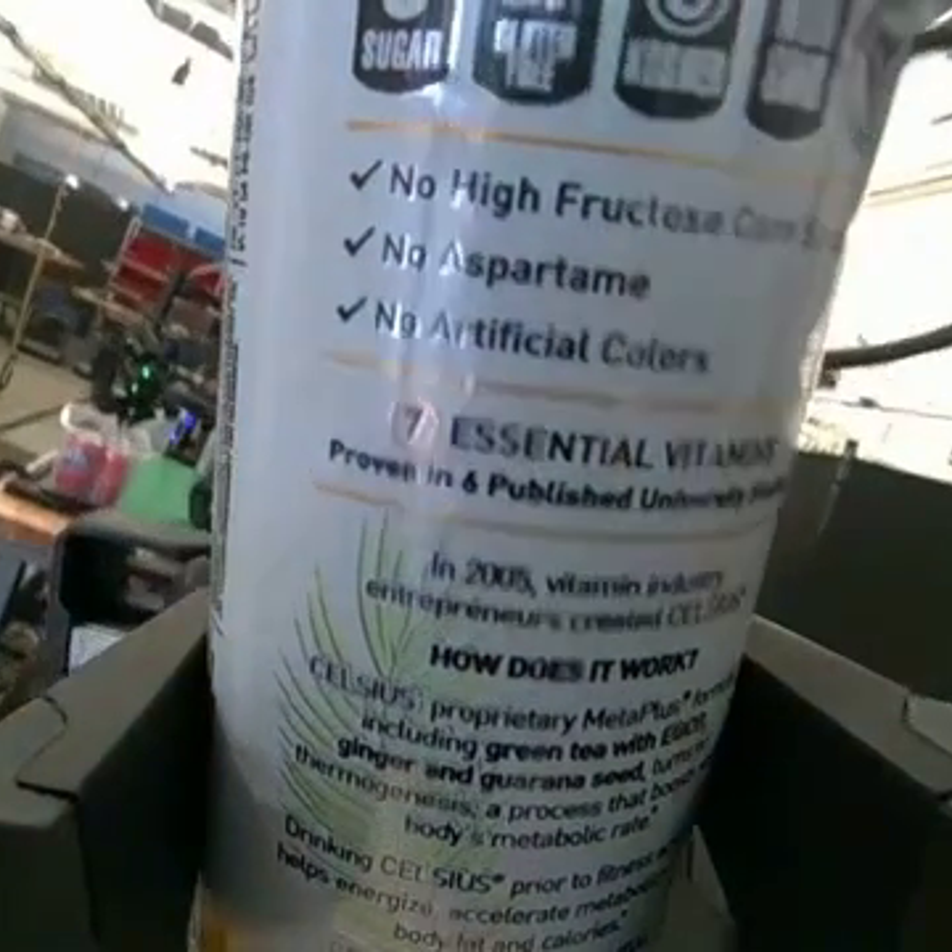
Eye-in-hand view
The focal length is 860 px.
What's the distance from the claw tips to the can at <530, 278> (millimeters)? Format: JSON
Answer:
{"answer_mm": 60}
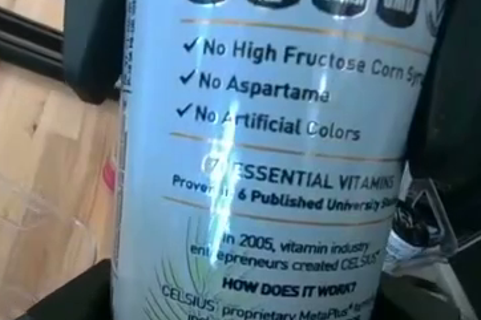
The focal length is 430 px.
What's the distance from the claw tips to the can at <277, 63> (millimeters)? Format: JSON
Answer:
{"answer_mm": 64}
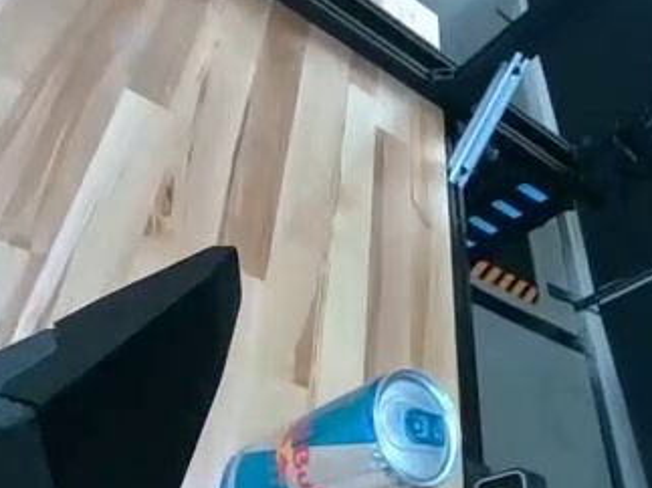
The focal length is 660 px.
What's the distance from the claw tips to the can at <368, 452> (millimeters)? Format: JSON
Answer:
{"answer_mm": 205}
